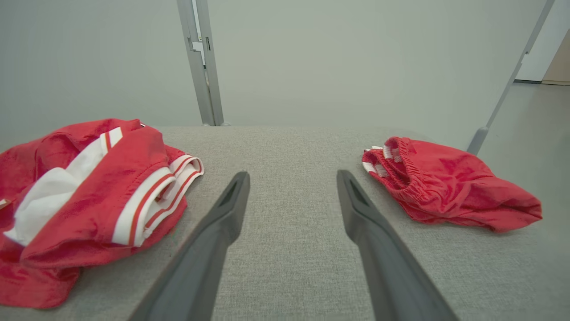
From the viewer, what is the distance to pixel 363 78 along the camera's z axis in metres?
0.690

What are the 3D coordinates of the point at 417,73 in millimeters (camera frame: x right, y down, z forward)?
(420, -273, 680)

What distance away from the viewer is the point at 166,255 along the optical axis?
0.197 m

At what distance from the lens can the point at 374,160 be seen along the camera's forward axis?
1.012 ft

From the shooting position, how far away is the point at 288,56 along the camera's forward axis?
65.5 centimetres

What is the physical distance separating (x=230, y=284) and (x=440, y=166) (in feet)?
0.922

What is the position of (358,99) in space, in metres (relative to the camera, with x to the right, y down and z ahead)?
(0.249, -0.202, 0.727)

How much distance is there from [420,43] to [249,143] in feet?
2.019

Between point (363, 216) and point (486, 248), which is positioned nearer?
point (363, 216)

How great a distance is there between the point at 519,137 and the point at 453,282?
7.229ft

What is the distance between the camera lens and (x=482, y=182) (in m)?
0.228

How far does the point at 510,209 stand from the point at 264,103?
0.644m

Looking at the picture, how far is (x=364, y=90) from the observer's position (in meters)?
0.712

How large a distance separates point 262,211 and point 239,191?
155 millimetres

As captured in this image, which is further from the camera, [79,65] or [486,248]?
[79,65]

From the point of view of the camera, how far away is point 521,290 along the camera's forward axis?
7.06 inches

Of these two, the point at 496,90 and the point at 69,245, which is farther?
the point at 496,90

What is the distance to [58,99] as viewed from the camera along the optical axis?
703 mm

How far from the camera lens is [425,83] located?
69.8 centimetres

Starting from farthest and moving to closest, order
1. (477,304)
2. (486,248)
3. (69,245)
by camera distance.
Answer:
(486,248)
(477,304)
(69,245)

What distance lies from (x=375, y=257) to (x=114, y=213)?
0.174m

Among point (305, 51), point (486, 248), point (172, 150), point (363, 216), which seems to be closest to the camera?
point (363, 216)

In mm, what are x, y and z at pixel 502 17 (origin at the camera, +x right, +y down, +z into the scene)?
(628, -409, 587)
